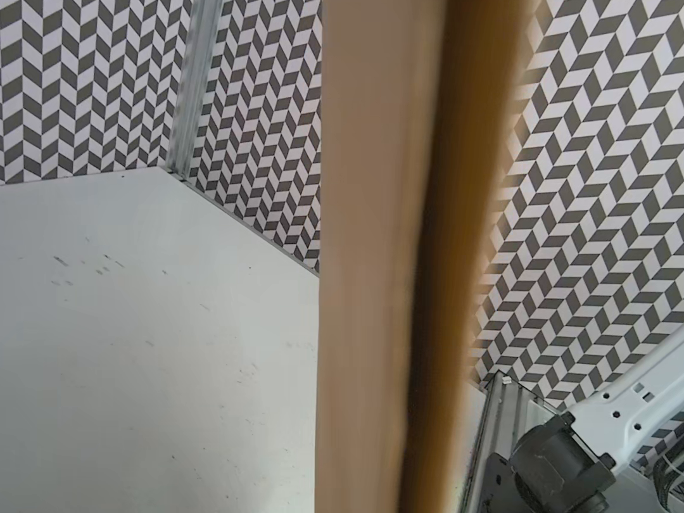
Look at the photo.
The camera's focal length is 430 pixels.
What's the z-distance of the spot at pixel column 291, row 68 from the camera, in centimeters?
71.1cm
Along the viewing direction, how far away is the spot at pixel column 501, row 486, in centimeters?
45.4cm
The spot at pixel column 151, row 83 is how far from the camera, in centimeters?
73.7cm
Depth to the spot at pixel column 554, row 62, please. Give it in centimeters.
57.8cm
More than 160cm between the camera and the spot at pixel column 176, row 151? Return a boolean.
false
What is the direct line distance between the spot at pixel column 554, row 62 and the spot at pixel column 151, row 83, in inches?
24.2in
